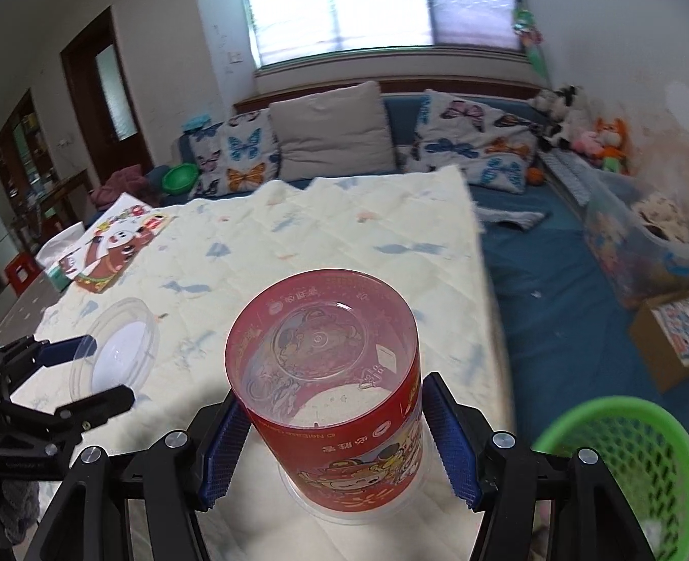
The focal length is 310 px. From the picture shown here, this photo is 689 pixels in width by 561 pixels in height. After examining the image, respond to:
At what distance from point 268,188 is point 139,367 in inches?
19.60

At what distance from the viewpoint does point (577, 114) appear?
0.961 m

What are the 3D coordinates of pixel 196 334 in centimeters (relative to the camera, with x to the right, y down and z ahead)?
(-17.3, 6.1, 33.3)

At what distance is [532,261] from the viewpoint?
2.621 feet

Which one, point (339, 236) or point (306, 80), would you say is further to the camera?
point (306, 80)

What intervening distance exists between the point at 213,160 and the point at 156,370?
5.284 feet

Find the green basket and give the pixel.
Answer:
[642,457]

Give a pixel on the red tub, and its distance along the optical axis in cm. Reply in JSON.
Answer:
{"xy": [332, 376], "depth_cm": 7.8}

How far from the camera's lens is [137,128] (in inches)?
71.62

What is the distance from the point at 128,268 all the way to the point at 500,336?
614mm

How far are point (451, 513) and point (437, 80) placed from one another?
77.43 inches

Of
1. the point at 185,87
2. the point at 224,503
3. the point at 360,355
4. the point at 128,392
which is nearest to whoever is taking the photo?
the point at 360,355

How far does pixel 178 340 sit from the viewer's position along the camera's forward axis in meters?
0.329

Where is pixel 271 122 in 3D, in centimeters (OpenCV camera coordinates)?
(-39.2, -86.1, 152.0)

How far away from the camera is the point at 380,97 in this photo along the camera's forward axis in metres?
1.345

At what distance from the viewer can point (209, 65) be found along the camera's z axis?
151.1 cm

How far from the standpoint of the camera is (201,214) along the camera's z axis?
0.602m

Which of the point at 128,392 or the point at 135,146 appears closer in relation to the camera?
the point at 128,392

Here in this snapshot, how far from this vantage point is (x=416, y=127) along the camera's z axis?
4.587ft
